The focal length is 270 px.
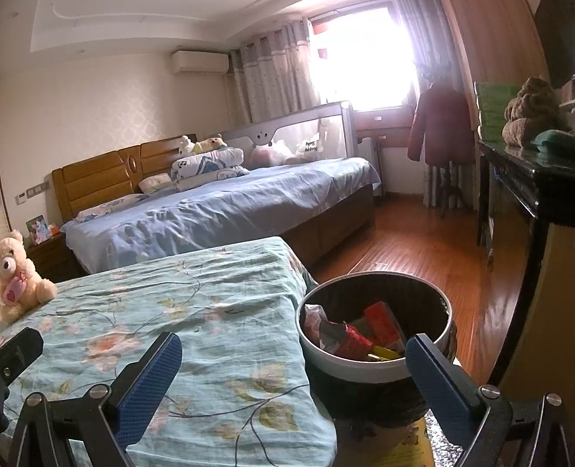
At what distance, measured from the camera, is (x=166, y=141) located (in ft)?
8.991

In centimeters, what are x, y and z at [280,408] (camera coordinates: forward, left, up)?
(18.2, 0.6, -13.8)

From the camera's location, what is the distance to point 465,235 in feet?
5.144

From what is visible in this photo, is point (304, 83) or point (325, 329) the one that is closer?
point (325, 329)

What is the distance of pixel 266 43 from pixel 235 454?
374.2 centimetres

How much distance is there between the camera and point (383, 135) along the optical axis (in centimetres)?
250.1

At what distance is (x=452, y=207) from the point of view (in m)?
2.119

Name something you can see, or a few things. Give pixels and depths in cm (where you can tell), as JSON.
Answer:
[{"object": "flowered bedspread", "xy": [207, 319], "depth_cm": 32.1}, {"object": "yellow booklet", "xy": [400, 464]}, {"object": "round trash bin", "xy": [374, 370], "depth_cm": 22.4}, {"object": "dark TV cabinet", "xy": [557, 236]}]

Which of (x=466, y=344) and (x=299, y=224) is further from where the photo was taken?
(x=299, y=224)

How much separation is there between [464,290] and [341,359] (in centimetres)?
108.2

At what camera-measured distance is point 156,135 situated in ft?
8.801

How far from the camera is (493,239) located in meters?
0.501

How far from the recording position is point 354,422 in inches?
9.65

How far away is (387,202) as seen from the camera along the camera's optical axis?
2602mm

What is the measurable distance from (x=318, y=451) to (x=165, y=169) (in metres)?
3.067

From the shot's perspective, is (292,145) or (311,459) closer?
(311,459)

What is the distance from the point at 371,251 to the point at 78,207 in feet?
8.291

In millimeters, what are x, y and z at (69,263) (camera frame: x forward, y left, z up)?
(1727, 1852, -207)
